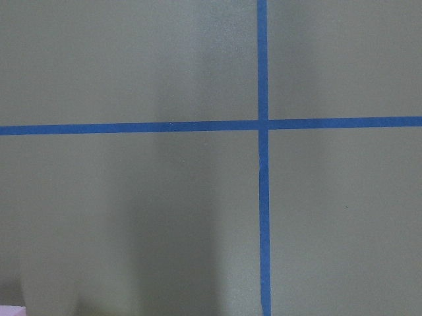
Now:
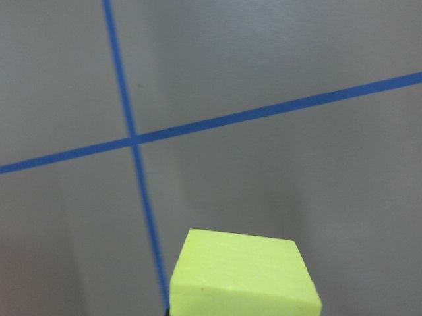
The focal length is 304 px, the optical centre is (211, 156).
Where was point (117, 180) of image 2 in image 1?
out of view
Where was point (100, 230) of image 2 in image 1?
out of view
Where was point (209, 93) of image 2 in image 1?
out of view
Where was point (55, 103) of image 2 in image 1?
out of view
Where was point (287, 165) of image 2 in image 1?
out of view
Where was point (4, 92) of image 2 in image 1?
out of view
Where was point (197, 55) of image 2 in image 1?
out of view
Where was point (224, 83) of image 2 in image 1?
out of view
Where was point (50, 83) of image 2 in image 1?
out of view
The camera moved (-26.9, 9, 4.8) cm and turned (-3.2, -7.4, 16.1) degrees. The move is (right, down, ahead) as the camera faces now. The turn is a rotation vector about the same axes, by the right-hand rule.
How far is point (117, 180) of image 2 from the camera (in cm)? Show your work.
Same point in image 1: out of view, so can't triangulate
Depth by eye ≈ 35.2 cm
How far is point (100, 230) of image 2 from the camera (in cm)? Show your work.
Same point in image 1: out of view, so can't triangulate
Depth by eye ≈ 36.0 cm
